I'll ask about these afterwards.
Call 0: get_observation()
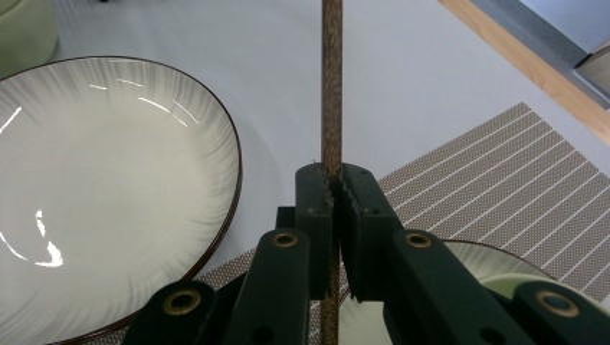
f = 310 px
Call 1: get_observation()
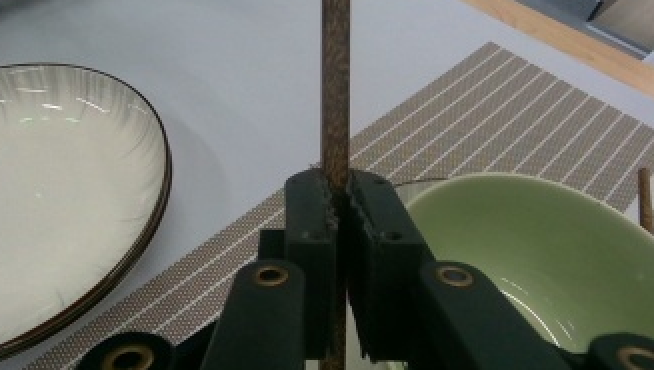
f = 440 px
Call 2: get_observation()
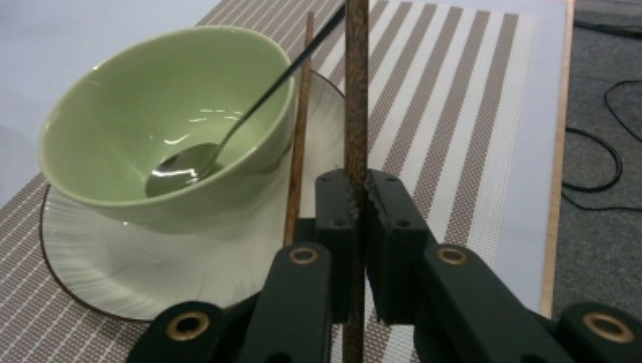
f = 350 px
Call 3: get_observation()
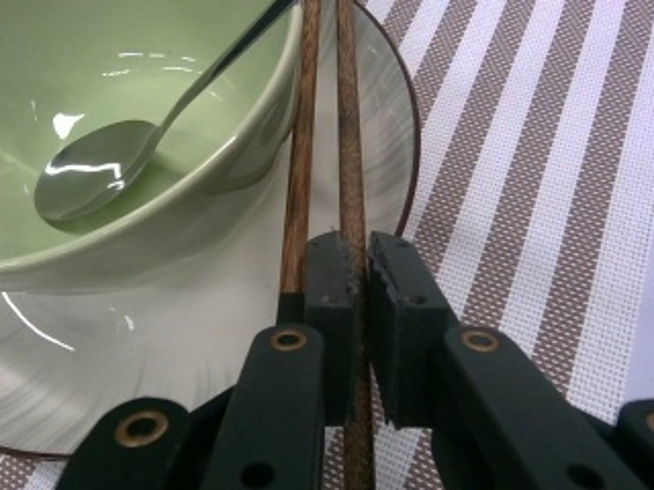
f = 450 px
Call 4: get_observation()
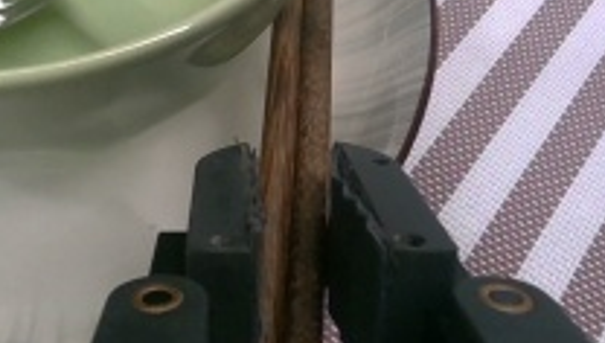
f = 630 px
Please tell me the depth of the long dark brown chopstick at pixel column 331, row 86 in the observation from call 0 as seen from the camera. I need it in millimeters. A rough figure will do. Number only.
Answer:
86
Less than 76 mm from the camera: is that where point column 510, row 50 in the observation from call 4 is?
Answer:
no
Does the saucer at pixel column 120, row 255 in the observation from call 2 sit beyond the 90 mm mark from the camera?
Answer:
yes
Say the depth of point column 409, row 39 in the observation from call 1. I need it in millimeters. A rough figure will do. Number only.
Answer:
369
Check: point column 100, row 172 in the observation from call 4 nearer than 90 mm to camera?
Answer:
no
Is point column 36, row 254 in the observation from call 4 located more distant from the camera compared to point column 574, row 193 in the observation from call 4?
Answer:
no
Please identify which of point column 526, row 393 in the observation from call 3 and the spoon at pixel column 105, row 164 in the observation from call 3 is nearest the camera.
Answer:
point column 526, row 393 in the observation from call 3
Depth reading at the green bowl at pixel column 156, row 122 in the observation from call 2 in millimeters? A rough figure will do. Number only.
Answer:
217
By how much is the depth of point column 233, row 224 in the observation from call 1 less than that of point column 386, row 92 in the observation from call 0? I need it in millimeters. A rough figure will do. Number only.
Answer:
44
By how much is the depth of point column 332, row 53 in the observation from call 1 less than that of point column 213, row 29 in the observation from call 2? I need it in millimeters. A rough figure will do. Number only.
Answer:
112
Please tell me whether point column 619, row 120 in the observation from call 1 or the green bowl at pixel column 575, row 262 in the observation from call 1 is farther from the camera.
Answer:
point column 619, row 120 in the observation from call 1
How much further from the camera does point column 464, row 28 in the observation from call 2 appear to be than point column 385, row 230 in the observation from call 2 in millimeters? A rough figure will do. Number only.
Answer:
215
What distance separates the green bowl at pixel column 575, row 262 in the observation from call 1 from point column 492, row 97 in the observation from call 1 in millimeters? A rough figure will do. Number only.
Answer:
171
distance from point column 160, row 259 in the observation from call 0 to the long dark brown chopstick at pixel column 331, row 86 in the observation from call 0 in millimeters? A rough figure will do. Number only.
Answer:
149
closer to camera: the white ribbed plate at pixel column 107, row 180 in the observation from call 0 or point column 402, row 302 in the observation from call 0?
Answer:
point column 402, row 302 in the observation from call 0
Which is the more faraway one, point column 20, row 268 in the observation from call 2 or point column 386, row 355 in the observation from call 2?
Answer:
point column 20, row 268 in the observation from call 2
